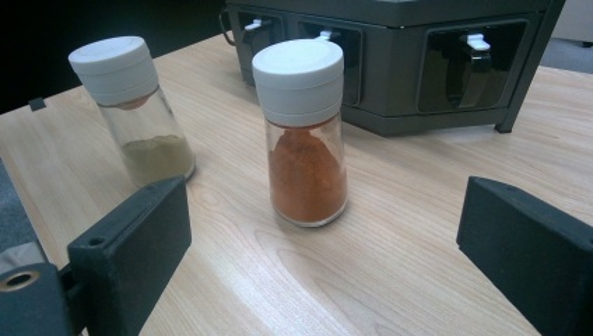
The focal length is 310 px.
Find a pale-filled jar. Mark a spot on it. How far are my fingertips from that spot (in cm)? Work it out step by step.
Where the fingertips would meet: pixel (319, 186), depth: about 11.2 cm
Pale-filled jar: pixel (112, 65), depth: about 23.0 cm
Ahead = object depth - fingertip depth = 23.0 - 11.2 = 11.8 cm
Right of the fingertips: about -14.8 cm
Down from the fingertips: about -8.5 cm
Total distance = sqrt(ahead^2 + right^2 + down^2) = sqrt(11.8^2 + (-14.8)^2 + (-8.5)^2) = 20.7 cm
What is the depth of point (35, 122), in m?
0.476
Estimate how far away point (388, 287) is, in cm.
21.7
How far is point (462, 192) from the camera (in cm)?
27.6
